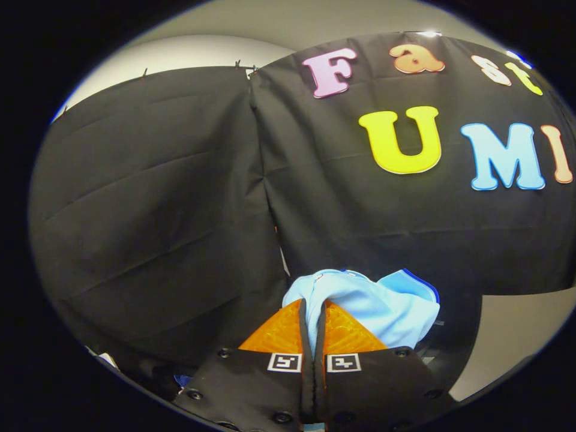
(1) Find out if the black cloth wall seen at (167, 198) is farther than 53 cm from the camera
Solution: Yes.
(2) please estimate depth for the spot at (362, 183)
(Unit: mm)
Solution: 778 mm.
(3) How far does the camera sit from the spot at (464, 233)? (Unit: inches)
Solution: 22.2 in.
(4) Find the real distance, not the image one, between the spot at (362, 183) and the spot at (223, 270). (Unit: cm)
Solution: 73.3 cm.
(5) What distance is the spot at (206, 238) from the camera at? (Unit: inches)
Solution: 30.0 in.
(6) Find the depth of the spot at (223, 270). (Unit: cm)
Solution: 79.5 cm.
